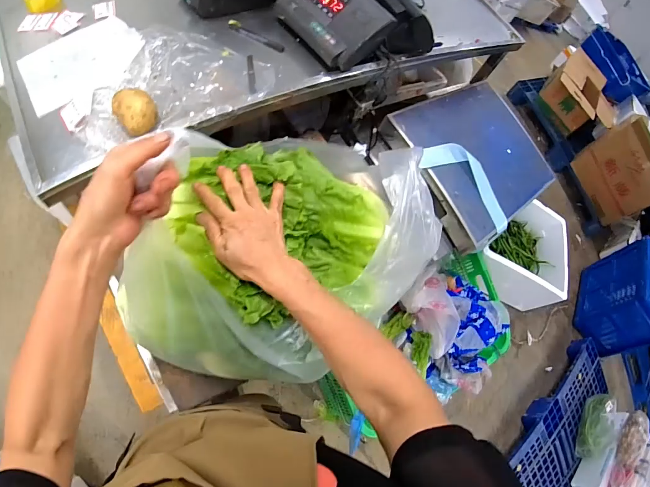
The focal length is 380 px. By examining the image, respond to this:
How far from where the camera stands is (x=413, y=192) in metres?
0.502

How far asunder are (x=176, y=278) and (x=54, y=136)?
0.435 meters

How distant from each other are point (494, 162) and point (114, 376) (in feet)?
4.930

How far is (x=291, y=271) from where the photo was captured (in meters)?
0.433

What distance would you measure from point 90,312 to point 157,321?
186mm

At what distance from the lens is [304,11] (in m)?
0.744

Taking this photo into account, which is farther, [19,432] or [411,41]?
[411,41]

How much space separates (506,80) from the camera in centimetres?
232.6

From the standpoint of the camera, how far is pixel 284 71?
74.6cm

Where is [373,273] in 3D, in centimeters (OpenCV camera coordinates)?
(6.5, 3.8, 50.8)

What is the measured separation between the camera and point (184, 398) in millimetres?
668

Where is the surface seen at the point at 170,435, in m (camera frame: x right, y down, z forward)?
(-0.161, 0.215, 0.359)

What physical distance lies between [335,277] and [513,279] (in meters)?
1.345

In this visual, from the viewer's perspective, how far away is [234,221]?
44.9 centimetres

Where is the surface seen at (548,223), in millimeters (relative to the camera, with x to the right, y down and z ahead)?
(1187, -126, 1741)

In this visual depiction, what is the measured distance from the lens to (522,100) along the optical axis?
2336 millimetres

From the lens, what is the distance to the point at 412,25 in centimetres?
77.5

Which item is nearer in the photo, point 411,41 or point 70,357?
point 70,357

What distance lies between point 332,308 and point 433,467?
203 millimetres

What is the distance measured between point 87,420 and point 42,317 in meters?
1.122
